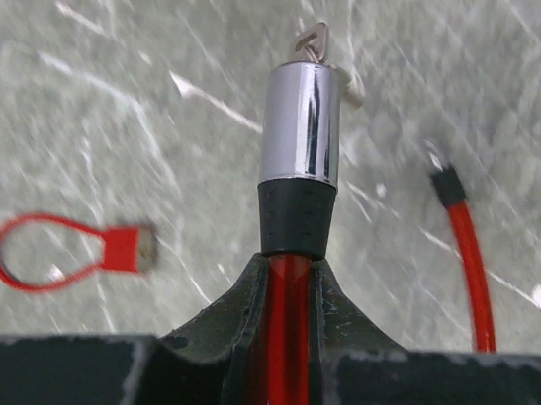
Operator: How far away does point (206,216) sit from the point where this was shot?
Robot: 12.6 inches
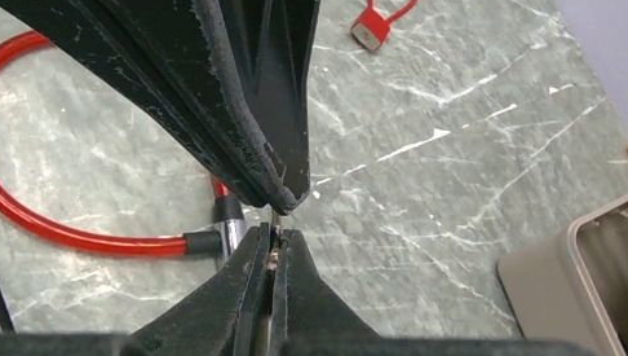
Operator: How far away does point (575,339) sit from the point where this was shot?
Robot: 18.9 inches
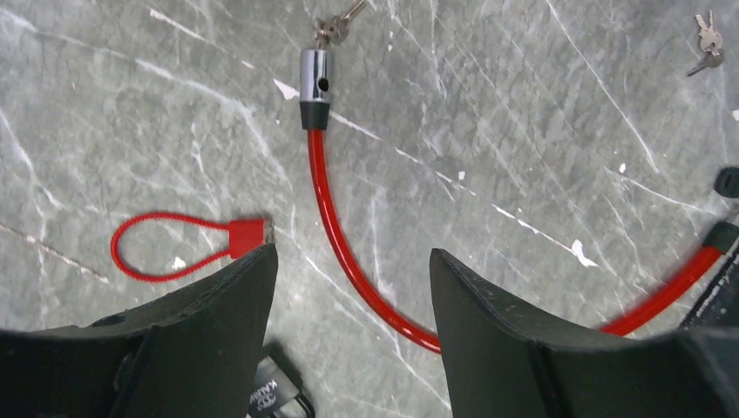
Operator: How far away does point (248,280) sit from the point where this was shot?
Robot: 4.5 inches
